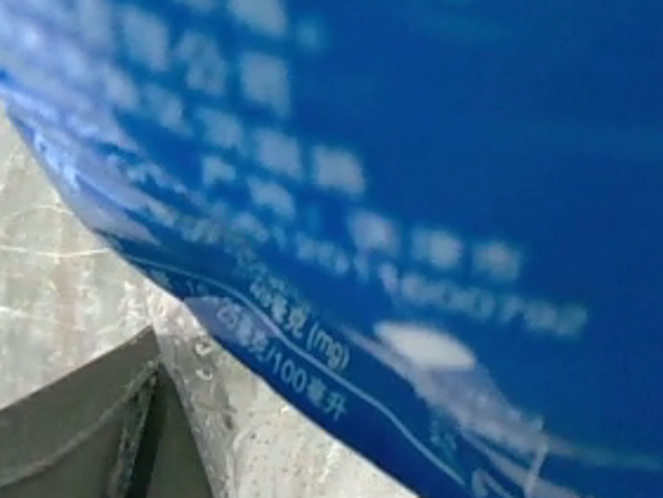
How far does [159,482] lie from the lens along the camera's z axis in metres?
0.096

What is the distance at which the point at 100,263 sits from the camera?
470 mm

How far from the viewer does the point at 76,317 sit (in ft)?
1.569

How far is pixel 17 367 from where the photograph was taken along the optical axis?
0.496m

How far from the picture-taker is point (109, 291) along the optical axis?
0.469 meters
